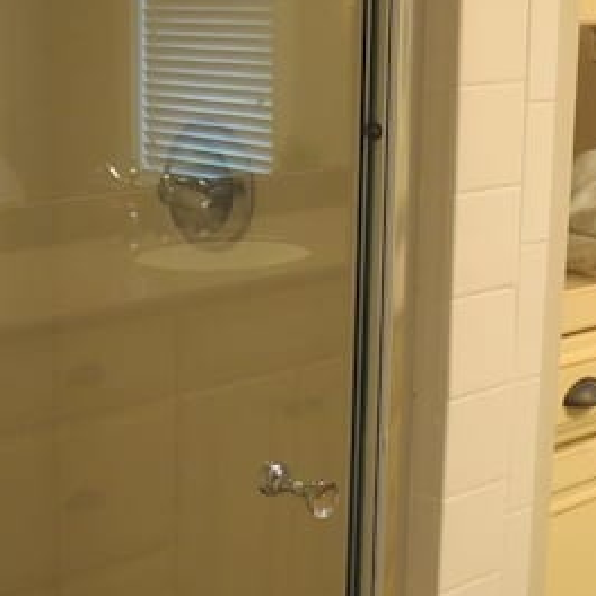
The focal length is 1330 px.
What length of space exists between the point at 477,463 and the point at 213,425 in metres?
0.44

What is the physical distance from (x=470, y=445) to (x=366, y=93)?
44 centimetres

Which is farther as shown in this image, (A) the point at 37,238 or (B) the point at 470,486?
(A) the point at 37,238

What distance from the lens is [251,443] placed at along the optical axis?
1.84m

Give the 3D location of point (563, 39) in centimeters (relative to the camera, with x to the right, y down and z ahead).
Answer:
(32, -32, 164)

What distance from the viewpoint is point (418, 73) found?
1505mm

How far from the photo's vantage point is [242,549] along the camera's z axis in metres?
1.89

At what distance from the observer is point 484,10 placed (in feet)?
4.90

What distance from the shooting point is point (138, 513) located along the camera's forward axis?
2036 millimetres

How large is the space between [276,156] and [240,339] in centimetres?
27

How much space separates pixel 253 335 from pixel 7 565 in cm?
59

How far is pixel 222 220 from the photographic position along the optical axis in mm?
1876

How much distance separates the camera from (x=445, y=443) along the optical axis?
158 cm

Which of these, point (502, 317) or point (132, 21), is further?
point (132, 21)

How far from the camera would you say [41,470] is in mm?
2053

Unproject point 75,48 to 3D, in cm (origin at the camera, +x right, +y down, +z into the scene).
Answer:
(-33, -37, 193)

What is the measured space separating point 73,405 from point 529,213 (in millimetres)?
799

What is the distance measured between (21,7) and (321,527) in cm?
85

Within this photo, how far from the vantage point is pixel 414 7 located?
4.88ft

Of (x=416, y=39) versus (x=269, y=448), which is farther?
(x=269, y=448)

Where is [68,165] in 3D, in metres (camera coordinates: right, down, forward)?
(-0.34, -0.20, 1.97)
